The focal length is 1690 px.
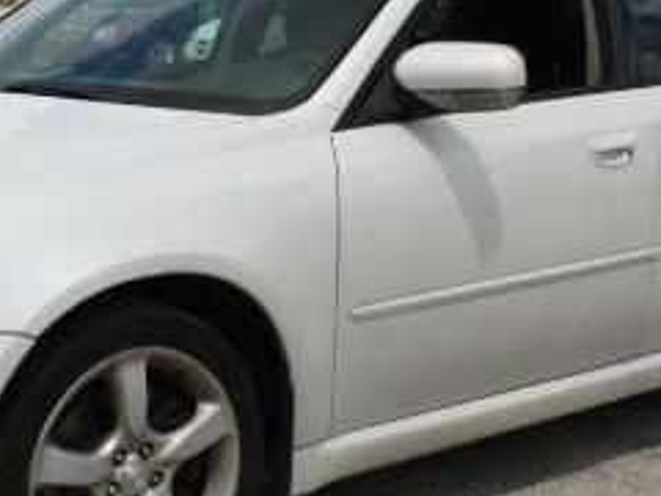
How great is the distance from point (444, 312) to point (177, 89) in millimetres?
838

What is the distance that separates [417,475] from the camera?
474cm

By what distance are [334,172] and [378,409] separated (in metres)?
0.59

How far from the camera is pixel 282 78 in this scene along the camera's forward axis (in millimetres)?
4041

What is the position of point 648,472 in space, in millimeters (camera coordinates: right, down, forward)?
(881, 624, 4822)

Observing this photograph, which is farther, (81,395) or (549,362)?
(549,362)

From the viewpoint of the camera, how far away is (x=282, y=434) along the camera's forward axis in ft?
12.5

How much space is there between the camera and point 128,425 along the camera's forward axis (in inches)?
136

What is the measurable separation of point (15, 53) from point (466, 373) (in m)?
1.54

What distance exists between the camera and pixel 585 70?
4.60 m

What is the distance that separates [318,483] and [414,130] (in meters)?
0.86

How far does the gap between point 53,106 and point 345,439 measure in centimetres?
107

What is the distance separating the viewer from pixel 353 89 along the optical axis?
13.0ft

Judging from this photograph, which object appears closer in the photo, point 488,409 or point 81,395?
point 81,395

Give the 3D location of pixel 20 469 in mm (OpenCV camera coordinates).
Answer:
(-602, 432, 3262)

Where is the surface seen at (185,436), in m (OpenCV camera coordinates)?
(-0.30, 0.40, 3.55)

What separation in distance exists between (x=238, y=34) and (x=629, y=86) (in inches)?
44.0

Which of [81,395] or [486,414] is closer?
[81,395]

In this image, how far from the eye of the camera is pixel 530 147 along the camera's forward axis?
4287mm

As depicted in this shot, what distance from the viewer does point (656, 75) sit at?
4772 millimetres

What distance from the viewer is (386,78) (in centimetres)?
405
